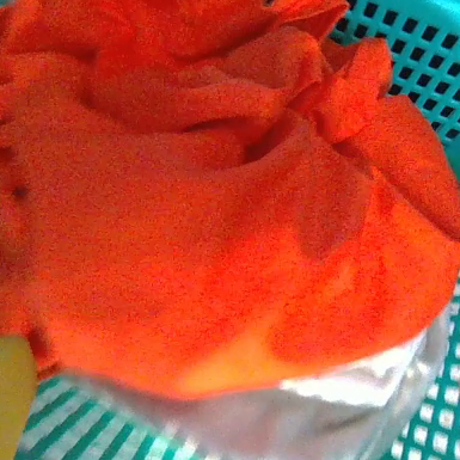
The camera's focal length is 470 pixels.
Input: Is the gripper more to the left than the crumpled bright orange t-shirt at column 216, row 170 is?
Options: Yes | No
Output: No
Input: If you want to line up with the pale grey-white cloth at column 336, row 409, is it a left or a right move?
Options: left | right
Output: right
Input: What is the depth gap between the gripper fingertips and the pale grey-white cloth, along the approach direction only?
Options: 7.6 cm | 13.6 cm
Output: 7.6 cm
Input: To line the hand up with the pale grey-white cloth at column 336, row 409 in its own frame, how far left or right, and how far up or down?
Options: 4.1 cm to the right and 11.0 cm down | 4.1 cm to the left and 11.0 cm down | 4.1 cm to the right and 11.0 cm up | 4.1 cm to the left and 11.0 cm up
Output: 4.1 cm to the right and 11.0 cm down
